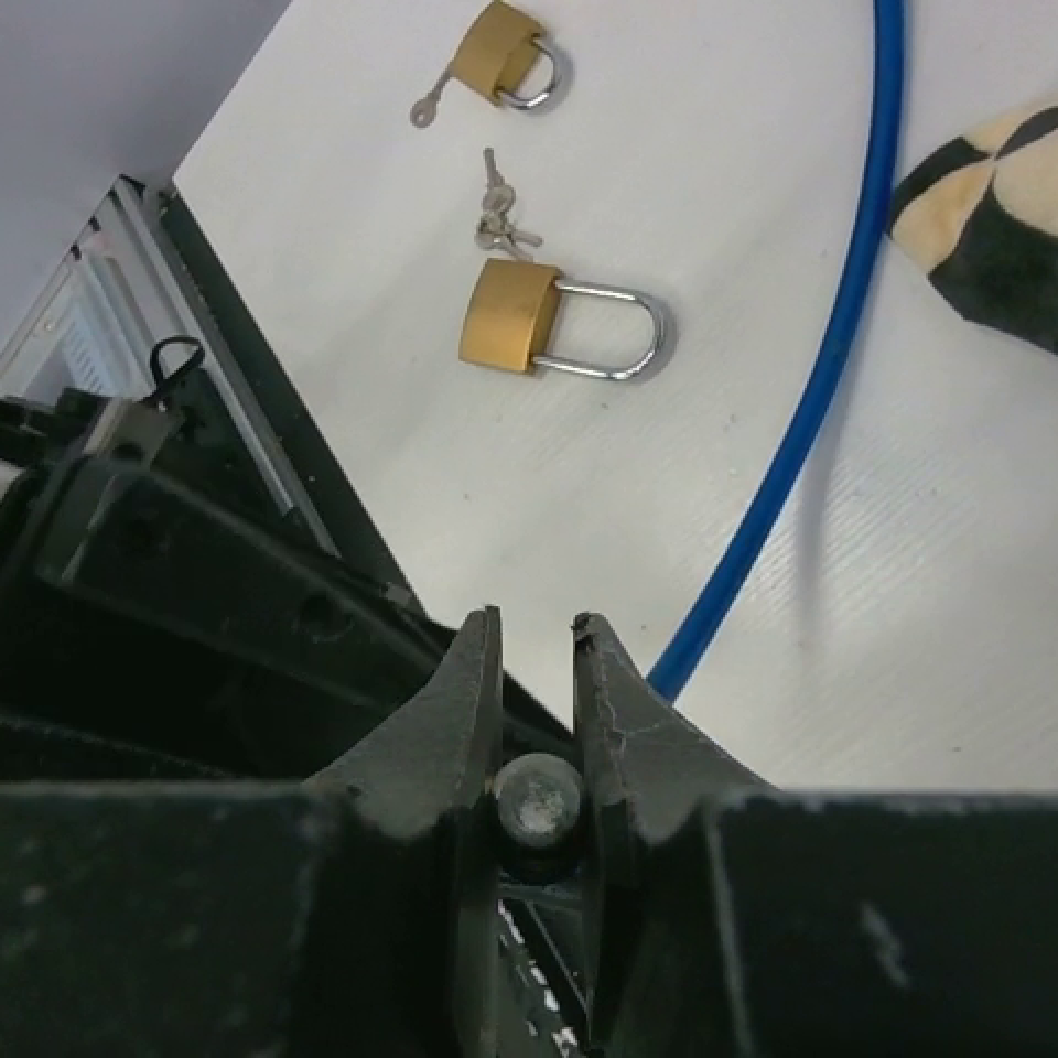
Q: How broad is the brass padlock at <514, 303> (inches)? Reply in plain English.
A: I'd say 1.8 inches.
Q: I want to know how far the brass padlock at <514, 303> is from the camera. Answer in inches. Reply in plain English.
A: The brass padlock at <514, 303> sits about 17.4 inches away.
